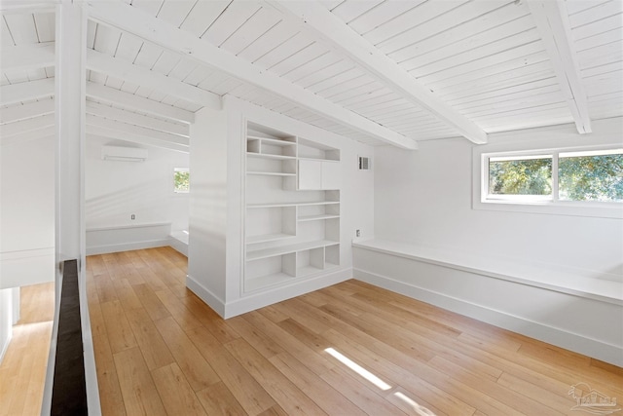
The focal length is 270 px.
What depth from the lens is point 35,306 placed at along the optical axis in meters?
4.25

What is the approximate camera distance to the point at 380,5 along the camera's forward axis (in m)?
1.41

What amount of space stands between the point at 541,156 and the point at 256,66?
307 cm

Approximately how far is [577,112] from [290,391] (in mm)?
3032

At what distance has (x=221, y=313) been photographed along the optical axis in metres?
2.83

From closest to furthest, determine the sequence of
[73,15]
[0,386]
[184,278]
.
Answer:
[73,15], [0,386], [184,278]

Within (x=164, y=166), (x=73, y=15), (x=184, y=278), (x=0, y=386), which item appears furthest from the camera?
(x=164, y=166)

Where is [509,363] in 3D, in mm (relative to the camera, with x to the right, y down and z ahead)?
(1552, 1220, 2139)

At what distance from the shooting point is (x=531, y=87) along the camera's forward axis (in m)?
2.06

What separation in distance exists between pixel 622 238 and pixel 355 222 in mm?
2687

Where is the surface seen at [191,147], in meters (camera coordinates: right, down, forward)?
(-1.56, -0.78, 3.54)

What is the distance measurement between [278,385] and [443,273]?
214 centimetres

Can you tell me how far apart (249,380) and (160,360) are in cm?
76

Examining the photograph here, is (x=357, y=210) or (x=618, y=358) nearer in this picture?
(x=618, y=358)

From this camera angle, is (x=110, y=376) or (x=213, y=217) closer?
(x=110, y=376)

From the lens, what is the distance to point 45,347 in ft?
11.1

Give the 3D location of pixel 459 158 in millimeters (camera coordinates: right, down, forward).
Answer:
(1842, -616, 3387)

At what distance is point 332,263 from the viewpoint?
3.96 m

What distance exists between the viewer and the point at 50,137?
4.84 m

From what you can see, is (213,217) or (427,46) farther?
(213,217)

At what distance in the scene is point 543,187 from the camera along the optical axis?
294 cm

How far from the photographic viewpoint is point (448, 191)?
3.52 metres

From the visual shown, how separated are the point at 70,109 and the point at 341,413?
2283 mm
